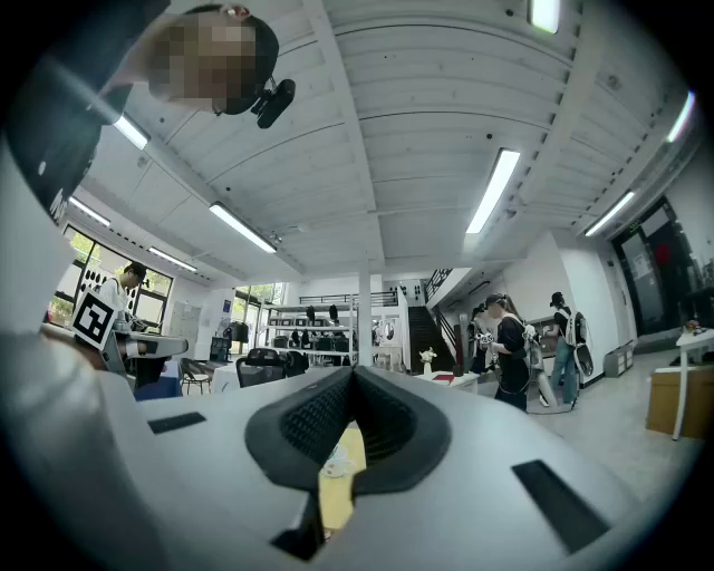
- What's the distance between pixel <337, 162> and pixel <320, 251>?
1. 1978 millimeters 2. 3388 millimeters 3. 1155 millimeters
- 1
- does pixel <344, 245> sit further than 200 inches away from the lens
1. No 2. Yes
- 1
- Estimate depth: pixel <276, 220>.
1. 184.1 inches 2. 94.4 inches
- 2
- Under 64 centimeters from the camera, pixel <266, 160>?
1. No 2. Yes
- 1
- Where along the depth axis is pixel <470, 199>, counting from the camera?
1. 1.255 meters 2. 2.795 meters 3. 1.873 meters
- 3
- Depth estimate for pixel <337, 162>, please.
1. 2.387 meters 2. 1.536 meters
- 2
